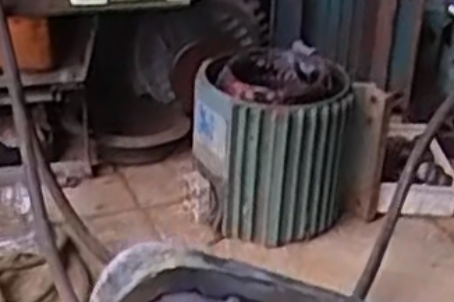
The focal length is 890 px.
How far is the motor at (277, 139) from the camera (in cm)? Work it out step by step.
Edge pixels: (296, 44), (294, 244)
Physical size ≈ 20.8 cm
Apparent size = √((296 - 294)² + (244 - 44)²) = 200 px
Depth = focal length × physical size / apparent size = 890 × 20.8 / 200 = 92.6 cm
